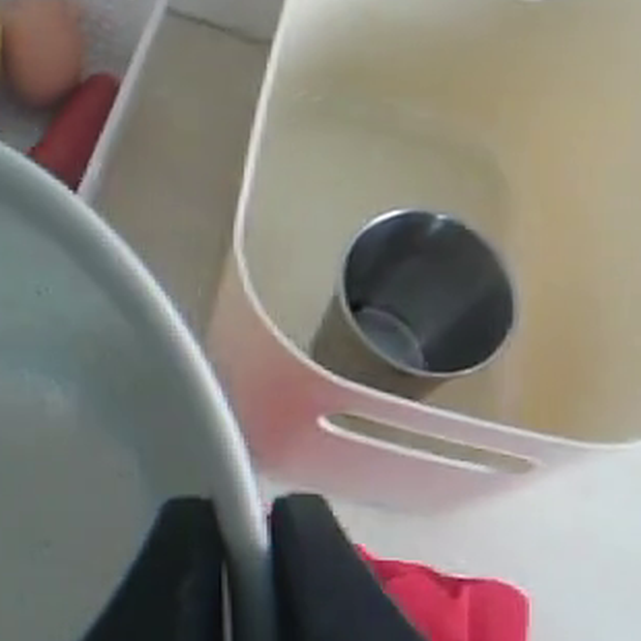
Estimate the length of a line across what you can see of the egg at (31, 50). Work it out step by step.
Actual span ≈ 3.9 cm
Opposite edges: (3, 50), (83, 50)
Span in the image = 83 - 3 = 80 px
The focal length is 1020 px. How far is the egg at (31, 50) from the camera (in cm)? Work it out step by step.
Distance = focal length * actual span / span in the image = 1020 * 3.9 / 80 = 49.7 cm
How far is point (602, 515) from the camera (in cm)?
48.0
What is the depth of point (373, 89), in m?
0.55
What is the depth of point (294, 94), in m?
0.53
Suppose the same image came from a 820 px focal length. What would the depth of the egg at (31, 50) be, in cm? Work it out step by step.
Distance = focal length * actual span / span in the image = 820 * 3.9 / 80 = 40.0 cm
